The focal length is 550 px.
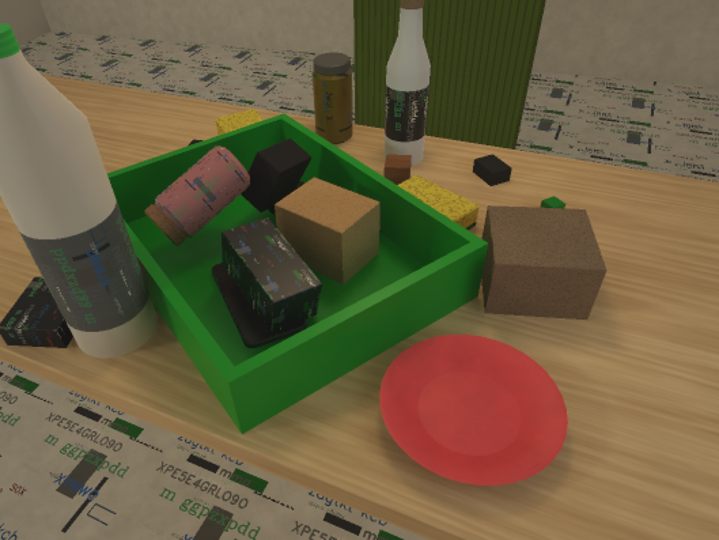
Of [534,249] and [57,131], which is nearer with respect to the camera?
[57,131]

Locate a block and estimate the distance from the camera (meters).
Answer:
[492, 170], 0.794 meters

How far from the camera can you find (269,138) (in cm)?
81.4

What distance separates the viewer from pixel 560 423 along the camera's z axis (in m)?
0.480

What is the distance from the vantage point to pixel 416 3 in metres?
0.717

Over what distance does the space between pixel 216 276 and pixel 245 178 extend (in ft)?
0.396

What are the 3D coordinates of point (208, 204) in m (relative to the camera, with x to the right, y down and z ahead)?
(-0.177, -0.076, 0.637)

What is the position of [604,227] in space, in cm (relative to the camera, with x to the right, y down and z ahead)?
(30.6, -5.2, 72.4)

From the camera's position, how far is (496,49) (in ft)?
6.373

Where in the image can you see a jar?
(199, 195)

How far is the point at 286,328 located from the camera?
575mm

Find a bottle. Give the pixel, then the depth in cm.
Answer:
(60, 199), 43.9 cm

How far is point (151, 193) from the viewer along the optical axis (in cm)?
73.8

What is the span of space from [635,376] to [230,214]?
51.8 cm

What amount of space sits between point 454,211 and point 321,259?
0.183 metres

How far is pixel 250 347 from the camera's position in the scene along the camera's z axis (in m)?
0.562

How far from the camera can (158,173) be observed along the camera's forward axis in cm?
73.0

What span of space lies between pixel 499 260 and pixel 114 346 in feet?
1.315

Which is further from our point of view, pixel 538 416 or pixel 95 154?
pixel 538 416

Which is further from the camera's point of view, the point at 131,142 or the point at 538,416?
the point at 131,142
